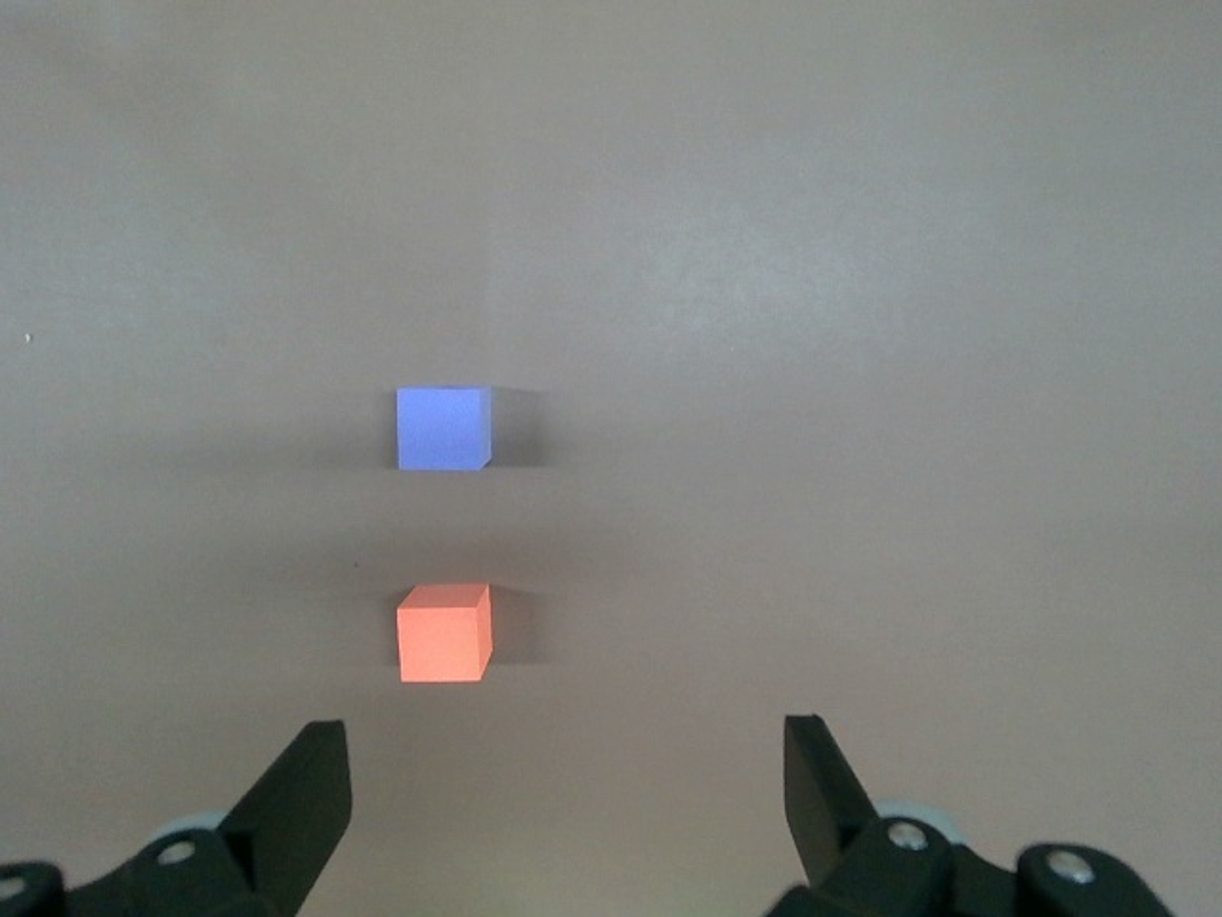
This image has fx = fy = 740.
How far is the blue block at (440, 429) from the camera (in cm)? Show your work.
True span ≈ 6.8 cm
Opposite edges: (398, 429), (491, 429)
Span in the image = 491 - 398 = 93 px
Depth = focal length · true span / span in the image = 740 · 6.8 / 93 = 54.1 cm
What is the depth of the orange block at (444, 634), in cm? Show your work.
True span ≈ 7.6 cm
Opposite edges: (444, 585), (444, 681)
Span in the image = 681 - 585 = 96 px
Depth = focal length · true span / span in the image = 740 · 7.6 / 96 = 58.6 cm
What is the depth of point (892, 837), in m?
0.104
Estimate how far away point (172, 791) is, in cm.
65.4
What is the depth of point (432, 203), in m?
0.575
